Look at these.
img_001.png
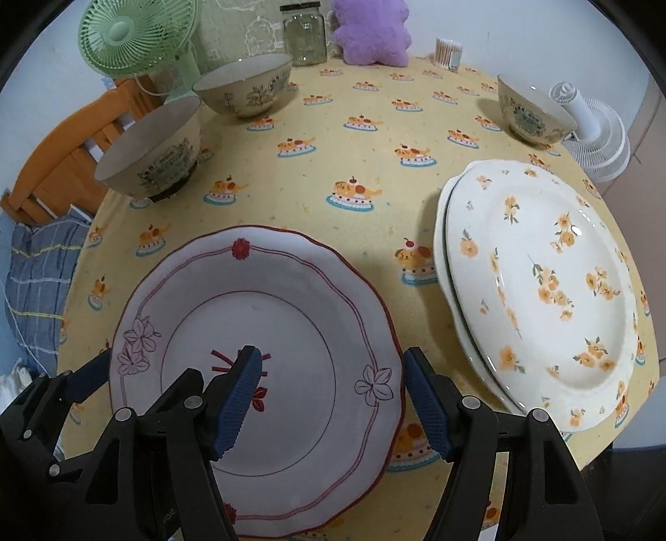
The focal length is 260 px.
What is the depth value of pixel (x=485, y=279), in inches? 4.6
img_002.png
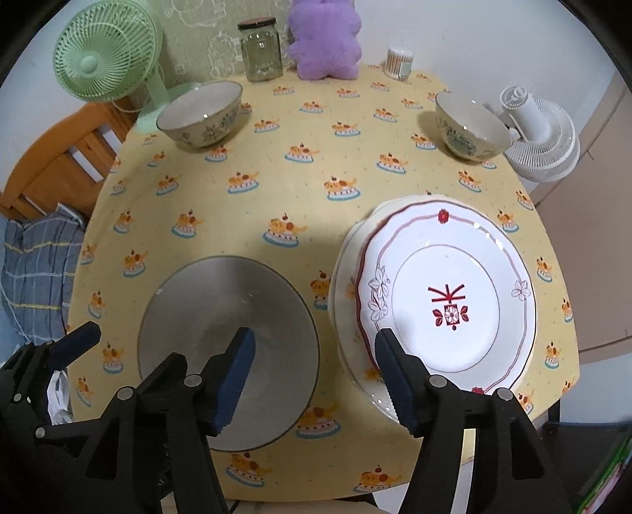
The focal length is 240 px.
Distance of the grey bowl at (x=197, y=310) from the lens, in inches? 6.3
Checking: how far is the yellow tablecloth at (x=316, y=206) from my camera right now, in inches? 9.9
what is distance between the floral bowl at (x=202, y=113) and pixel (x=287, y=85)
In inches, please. 7.0
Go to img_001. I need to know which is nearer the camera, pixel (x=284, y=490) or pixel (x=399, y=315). pixel (x=284, y=490)
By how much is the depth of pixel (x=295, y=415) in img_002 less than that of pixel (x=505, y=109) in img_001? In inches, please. 3.6
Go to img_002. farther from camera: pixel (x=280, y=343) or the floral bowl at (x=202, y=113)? floral bowl at (x=202, y=113)
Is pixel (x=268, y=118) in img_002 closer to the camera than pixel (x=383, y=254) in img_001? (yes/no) no
